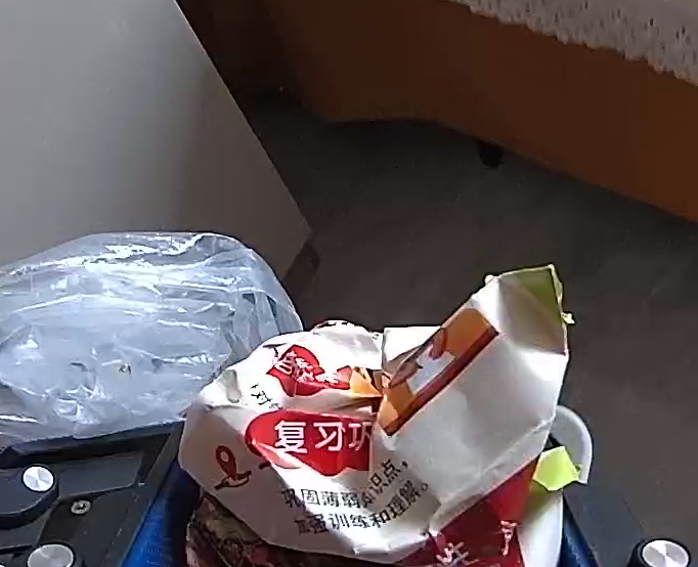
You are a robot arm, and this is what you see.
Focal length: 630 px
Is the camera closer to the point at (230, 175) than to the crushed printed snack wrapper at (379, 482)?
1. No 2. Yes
1
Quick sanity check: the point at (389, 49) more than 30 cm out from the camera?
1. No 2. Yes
2
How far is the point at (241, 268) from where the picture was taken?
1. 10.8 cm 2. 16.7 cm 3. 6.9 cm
2
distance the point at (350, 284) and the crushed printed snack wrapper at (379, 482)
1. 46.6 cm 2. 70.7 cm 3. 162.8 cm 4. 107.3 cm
2
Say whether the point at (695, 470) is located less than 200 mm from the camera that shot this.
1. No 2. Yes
1
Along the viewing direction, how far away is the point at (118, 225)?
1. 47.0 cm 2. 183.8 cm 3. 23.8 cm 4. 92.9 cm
1
